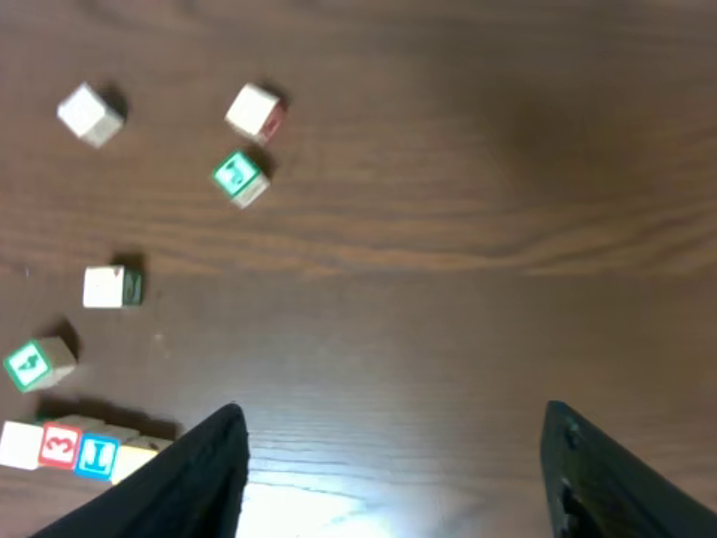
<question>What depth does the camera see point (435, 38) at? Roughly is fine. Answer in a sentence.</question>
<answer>By my estimate, point (435, 38) is 0.41 meters from the camera.</answer>
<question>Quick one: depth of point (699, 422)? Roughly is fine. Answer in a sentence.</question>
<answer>The distance from the camera to point (699, 422) is 0.37 meters.</answer>
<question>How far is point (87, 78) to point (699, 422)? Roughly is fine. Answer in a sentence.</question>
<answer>The segment joining point (87, 78) and point (699, 422) has a length of 0.59 meters.</answer>
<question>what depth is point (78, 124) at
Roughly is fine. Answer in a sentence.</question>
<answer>Relative to the camera, point (78, 124) sits at a depth of 0.40 meters.</answer>
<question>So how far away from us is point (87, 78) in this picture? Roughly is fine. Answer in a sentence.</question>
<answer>Point (87, 78) sits 0.43 meters from the camera.</answer>
